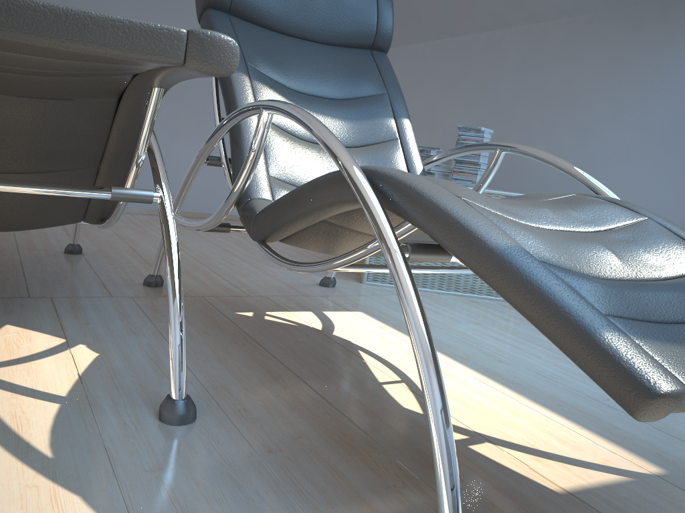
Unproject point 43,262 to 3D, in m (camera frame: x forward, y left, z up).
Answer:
(2.39, 1.20, -0.03)

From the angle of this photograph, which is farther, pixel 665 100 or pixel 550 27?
pixel 550 27

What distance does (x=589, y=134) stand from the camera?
318 cm

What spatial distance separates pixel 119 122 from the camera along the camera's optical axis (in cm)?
134

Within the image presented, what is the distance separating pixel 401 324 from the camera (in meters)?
2.14

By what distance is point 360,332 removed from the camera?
1.98m

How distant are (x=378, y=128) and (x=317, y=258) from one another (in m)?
1.44

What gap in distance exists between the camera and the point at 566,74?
332 centimetres

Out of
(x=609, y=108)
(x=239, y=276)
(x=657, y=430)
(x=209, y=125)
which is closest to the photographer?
(x=657, y=430)

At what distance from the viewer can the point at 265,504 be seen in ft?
3.09

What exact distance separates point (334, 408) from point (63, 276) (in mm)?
1372

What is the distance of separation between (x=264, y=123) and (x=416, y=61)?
340 cm

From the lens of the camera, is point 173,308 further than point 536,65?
No

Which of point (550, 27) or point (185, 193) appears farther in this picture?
point (550, 27)

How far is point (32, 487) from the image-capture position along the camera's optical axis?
2.98 feet

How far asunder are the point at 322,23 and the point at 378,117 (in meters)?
0.41

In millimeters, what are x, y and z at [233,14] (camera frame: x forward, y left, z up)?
(1943, 356, 794)

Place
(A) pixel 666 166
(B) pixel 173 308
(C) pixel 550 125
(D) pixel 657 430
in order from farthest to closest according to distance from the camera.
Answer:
(C) pixel 550 125 → (A) pixel 666 166 → (D) pixel 657 430 → (B) pixel 173 308

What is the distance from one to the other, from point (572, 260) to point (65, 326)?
1356 mm

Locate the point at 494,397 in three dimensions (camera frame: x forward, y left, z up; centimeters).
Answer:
(154, -39, -37)

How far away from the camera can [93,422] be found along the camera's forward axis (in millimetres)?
1135

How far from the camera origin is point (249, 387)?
4.59ft

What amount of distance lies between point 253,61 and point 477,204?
112cm
